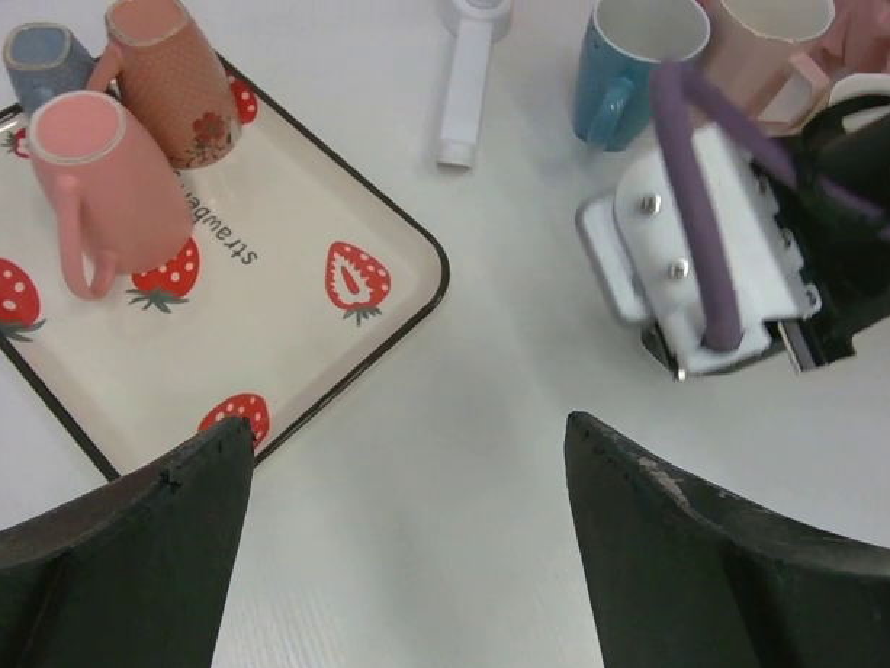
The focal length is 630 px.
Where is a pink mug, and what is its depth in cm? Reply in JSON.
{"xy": [108, 180], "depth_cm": 37.1}
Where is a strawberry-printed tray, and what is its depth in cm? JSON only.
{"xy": [240, 333], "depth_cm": 42.9}
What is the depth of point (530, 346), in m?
0.437
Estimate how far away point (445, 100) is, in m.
0.525
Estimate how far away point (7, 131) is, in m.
0.488
